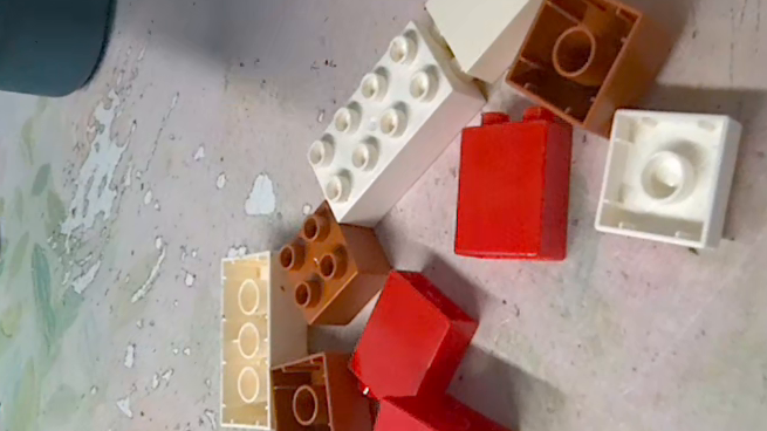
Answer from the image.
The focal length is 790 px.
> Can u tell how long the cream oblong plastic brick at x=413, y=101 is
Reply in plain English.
Measured end to end, the cream oblong plastic brick at x=413, y=101 is approximately 2.6 in.
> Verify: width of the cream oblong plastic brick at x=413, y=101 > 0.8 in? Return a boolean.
true
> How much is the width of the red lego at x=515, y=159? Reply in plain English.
A grasp on the red lego at x=515, y=159 requires a jaw opening of about 1.3 in.
